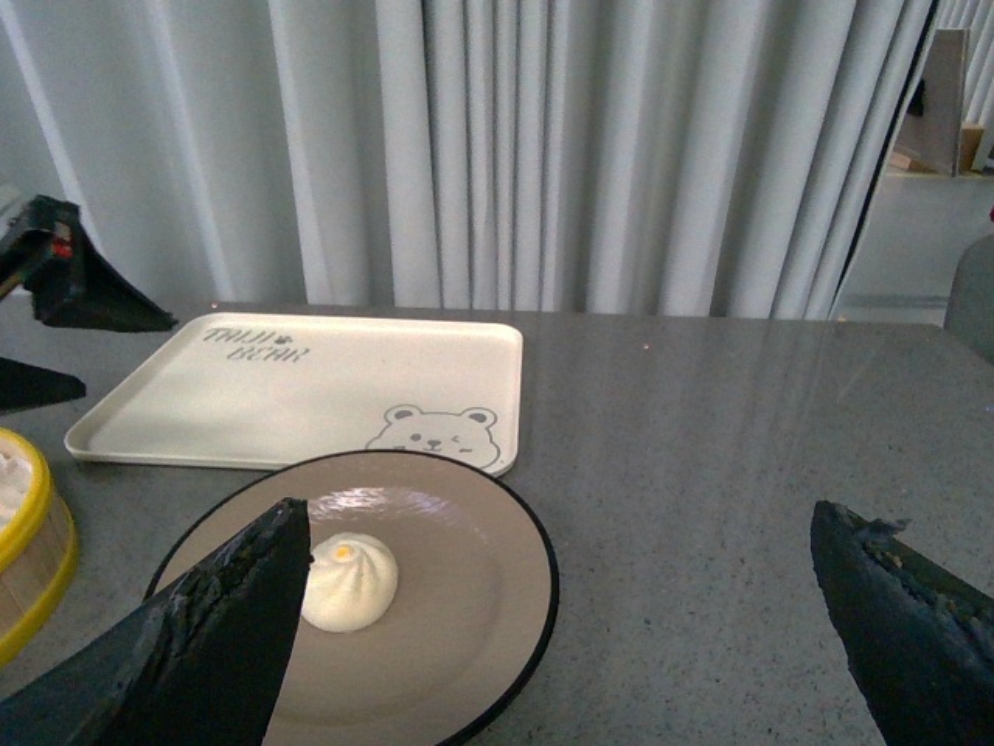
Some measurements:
Question: What move, in millimeters along the camera axes (x right, y down, z forward), would bring the gripper's fingertips exactly to the small round white steamed bun?
Answer: -86, 90, 229

